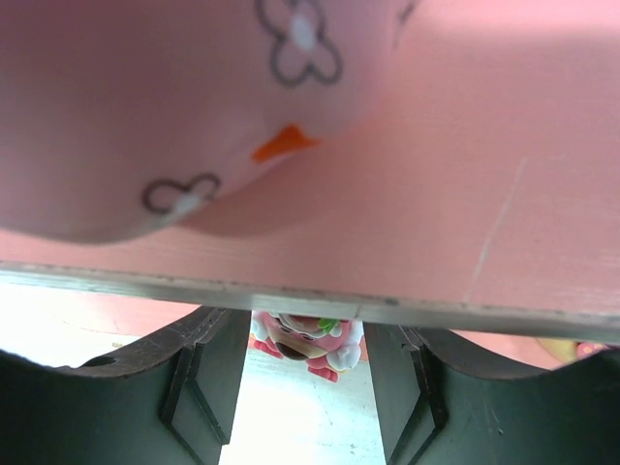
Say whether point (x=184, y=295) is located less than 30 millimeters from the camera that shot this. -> No
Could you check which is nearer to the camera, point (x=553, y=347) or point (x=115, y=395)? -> point (x=115, y=395)
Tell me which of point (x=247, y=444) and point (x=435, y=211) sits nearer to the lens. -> point (x=435, y=211)
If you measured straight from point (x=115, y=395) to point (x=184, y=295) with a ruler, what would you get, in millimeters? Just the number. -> 17
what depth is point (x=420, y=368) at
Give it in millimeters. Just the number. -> 75
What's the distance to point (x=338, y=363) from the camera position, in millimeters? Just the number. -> 162
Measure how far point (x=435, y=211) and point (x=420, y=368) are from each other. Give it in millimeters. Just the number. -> 35
